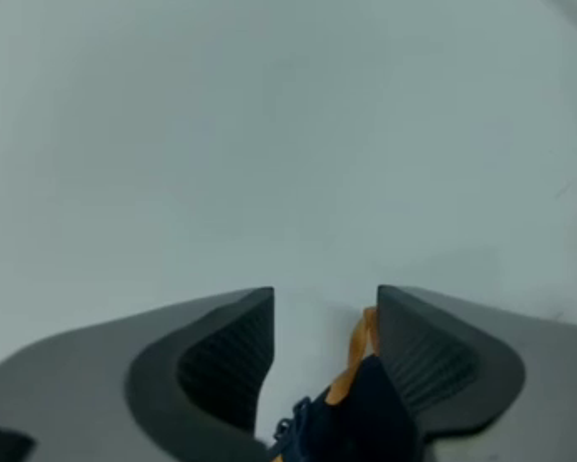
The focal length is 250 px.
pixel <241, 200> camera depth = 16.0 cm
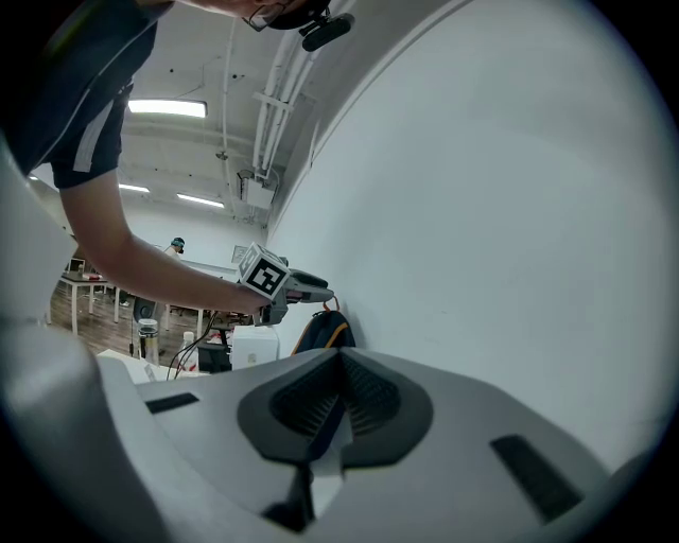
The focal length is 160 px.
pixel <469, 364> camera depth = 14.6 cm
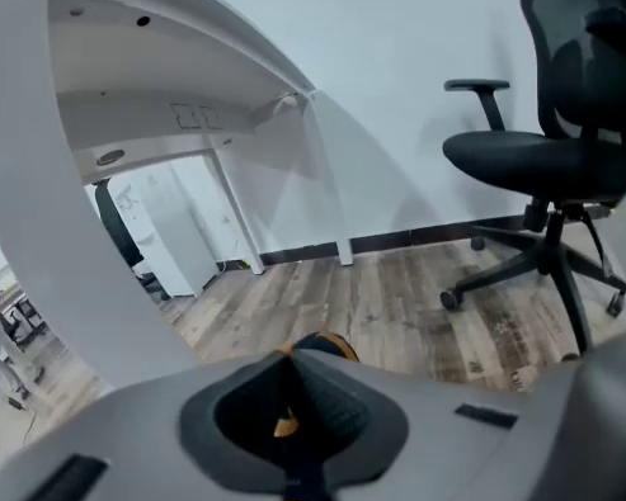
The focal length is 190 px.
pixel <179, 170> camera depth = 91.2 cm
